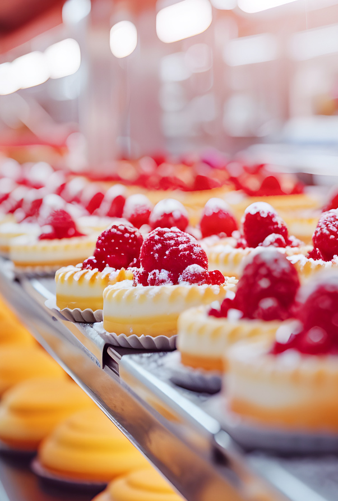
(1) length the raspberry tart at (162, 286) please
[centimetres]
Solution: 7 cm
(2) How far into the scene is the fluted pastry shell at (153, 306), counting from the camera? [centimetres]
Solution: 51 cm
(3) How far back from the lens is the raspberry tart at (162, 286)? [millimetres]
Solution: 518 mm
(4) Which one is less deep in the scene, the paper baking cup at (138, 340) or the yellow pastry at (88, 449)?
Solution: the paper baking cup
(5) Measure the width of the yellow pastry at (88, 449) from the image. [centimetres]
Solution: 8 cm
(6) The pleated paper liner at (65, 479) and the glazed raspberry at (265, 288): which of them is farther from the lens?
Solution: the pleated paper liner
